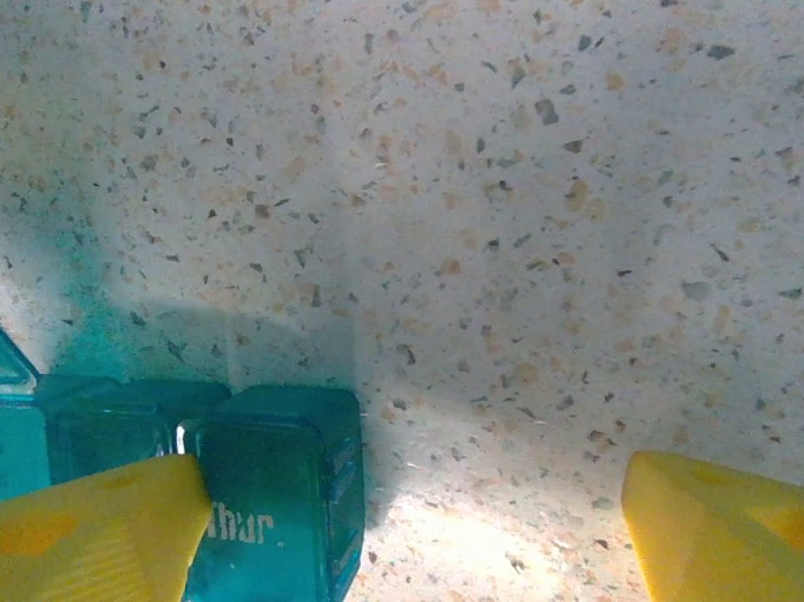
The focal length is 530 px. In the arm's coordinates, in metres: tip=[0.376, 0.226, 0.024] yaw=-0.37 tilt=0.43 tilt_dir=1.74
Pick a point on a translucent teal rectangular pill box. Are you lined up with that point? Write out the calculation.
Translucent teal rectangular pill box: at (276, 450)
Going straight down, the gripper lands at: (426, 448)
Offset right in the image ≈ -0.022 m
Offset up in the image ≈ 0.005 m
Image right, in the arm's axes = (cos(yaw), sin(yaw)) = (cos(-0.37), sin(-0.37)) = (0.932, -0.362)
Image up, in the arm's axes = (-sin(yaw), cos(yaw)) = (0.362, 0.932)
Move = offset right × image right + offset up × image up = -0.022 × (0.932, -0.362) + 0.005 × (0.362, 0.932) = (-0.019, 0.013) m
Goal = tip + move = (0.376, 0.226) + (-0.019, 0.013) = (0.357, 0.239) m
Length of the move = √((-0.019)² + 0.013²) = 0.023 m
Lined up (within 0.02 m)? 0.023 ≥ 0.02, so no
